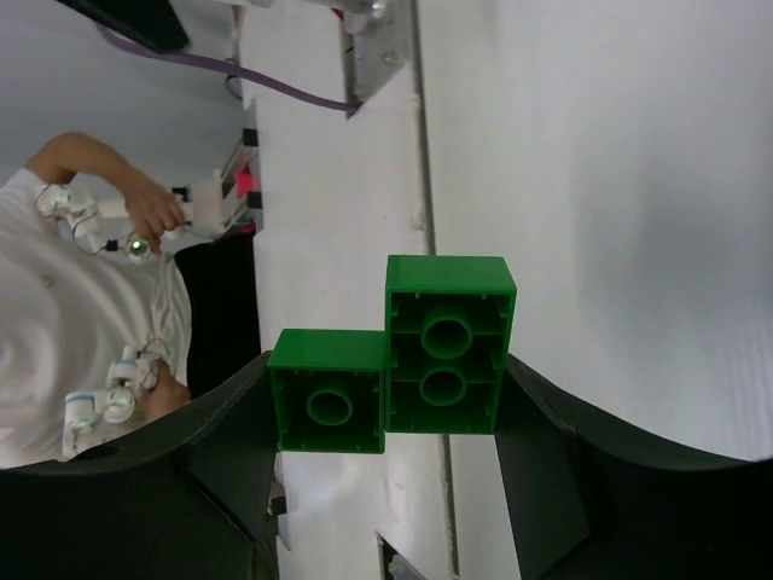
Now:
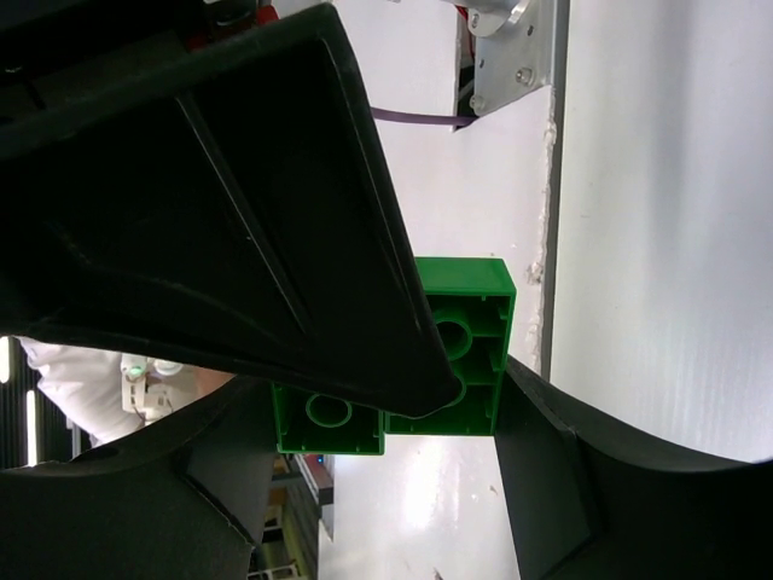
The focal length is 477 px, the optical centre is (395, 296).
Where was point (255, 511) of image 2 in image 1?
on the gripper
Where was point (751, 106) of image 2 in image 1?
[535, 45]
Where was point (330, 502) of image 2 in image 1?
[284, 511]
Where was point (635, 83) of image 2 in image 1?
[466, 47]
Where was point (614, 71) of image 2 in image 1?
[451, 41]
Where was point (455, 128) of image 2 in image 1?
[348, 116]
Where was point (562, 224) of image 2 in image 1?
[432, 175]
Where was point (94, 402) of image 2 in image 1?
[27, 448]
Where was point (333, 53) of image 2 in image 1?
moved
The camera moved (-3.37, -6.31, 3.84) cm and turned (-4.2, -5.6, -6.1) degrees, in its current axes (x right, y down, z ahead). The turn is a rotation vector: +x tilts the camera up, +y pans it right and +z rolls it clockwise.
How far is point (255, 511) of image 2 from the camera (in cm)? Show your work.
Same point in image 1: it moves with the camera, so can't triangulate
Depth by eye ≈ 11.2 cm
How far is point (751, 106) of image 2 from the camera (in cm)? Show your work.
Same point in image 1: (535, 45)
Lens distortion: small
With the camera's turn undone = (535, 45) rotated by (4.2, 5.6, 6.1) degrees = (625, 8)
Parallax in x = 625 − 751 = -126 px
Pixels from centre = 625 − 395 = 230 px
Depth = (focal length × move right − pixels from centre × move ahead) / parallax = (477 × (-3.37) − 230 × 3.84) / (-126) = (-1607.49 − 883.2) / (-126) = -2490.69 / (-126) = 19.8 cm
